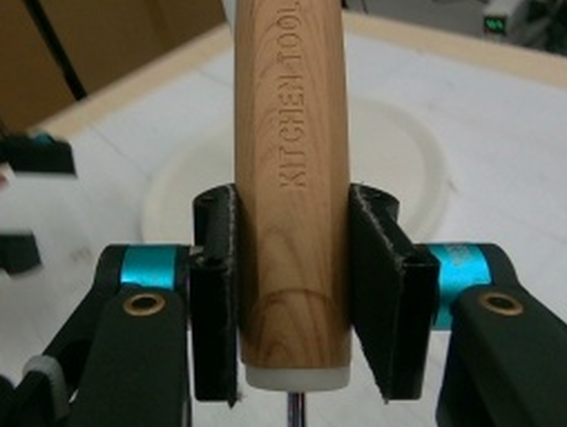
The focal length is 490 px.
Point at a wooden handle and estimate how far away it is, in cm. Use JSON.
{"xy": [291, 157], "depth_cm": 8.3}
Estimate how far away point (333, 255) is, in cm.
8.2
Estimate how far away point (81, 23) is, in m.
1.772
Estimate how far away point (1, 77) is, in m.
1.724
